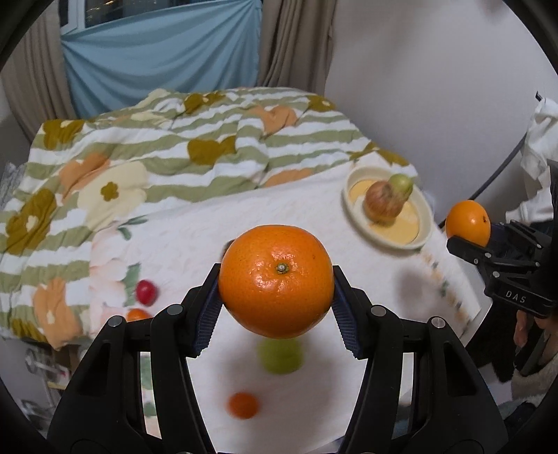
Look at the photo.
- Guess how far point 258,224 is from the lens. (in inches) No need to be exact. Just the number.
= 13
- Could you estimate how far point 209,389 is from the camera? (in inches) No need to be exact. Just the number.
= 7
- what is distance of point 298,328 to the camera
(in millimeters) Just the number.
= 84
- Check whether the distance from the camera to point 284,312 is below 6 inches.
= Yes
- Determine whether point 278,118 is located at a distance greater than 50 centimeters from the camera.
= Yes
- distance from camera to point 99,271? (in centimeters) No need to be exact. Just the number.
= 25
